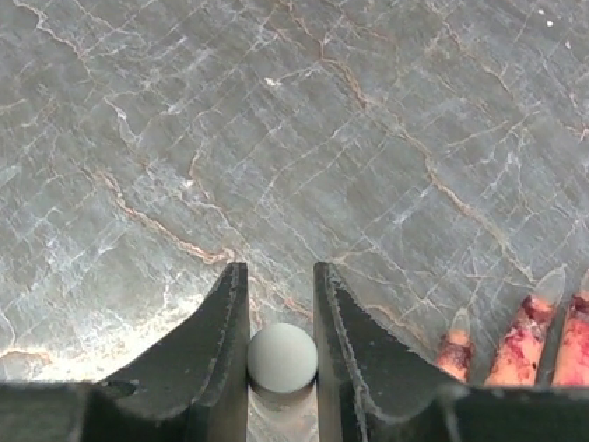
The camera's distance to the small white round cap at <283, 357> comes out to 12.3 cm.
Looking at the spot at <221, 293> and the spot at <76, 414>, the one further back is the spot at <221, 293>.
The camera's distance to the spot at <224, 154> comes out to 24.6 cm.
